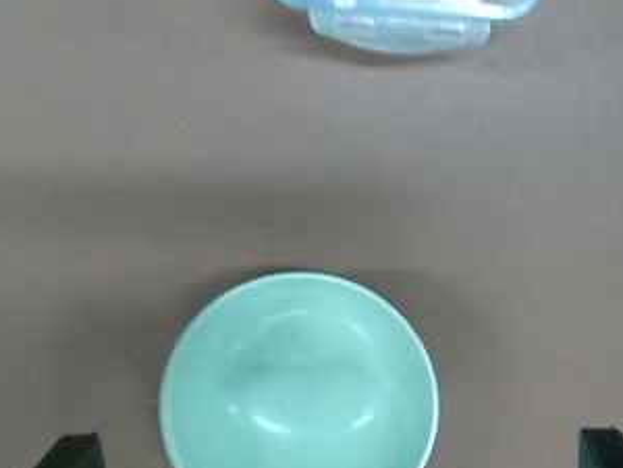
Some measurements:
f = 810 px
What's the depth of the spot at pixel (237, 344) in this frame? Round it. Around 18 inches.
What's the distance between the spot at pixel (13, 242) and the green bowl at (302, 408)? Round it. Around 7 inches.
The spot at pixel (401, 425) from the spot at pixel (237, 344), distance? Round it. Around 4 inches.
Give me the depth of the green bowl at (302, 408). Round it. Around 18 inches.
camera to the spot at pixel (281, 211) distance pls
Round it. Around 18 inches.
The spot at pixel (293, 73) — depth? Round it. Around 17 inches.
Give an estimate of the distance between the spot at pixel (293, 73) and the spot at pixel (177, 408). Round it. Around 7 inches.
